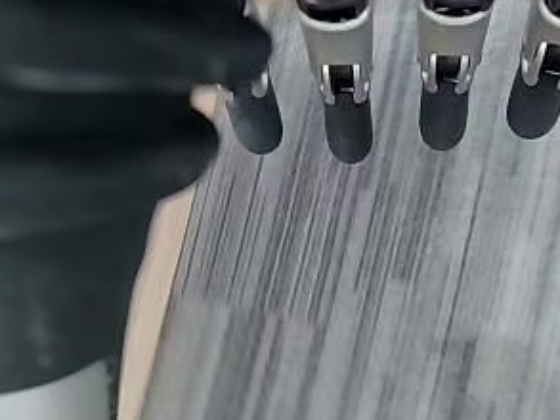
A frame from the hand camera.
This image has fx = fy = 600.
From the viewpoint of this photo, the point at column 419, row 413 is 600 millimetres away.
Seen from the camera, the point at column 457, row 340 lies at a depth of 605 millimetres.
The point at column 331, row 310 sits 665 millimetres from the camera.
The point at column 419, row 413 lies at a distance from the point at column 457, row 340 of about 86 millimetres.
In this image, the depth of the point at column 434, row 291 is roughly 628 millimetres.
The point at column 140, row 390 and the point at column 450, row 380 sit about 366 millimetres from each other.
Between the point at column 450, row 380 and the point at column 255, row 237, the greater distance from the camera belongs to the point at column 255, row 237.
